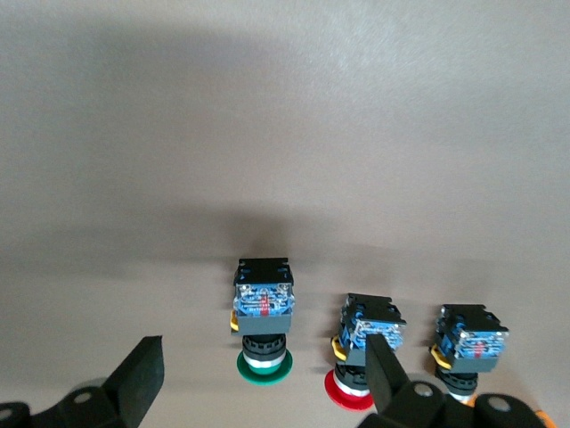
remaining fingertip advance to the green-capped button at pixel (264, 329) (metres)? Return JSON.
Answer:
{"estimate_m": 0.047}
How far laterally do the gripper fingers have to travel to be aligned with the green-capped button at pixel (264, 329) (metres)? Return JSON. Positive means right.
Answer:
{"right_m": -0.003}
